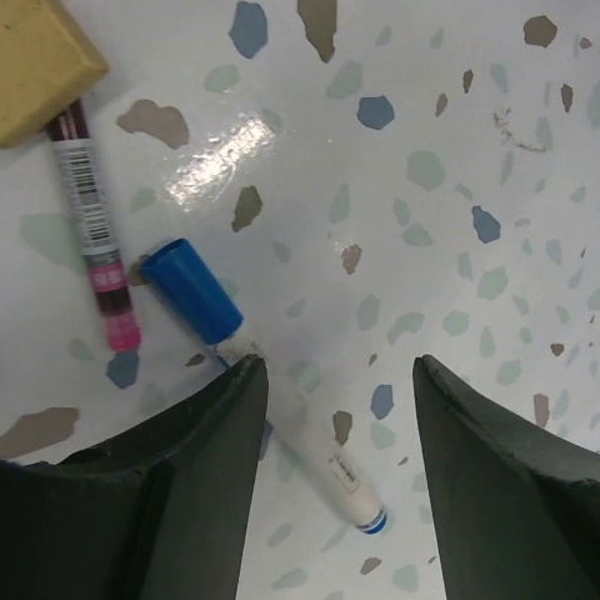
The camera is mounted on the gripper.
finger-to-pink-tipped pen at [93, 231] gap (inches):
3
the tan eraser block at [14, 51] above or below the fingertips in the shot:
above
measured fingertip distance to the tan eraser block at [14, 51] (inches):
4
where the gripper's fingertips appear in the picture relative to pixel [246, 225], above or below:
below
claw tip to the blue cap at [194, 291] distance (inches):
2
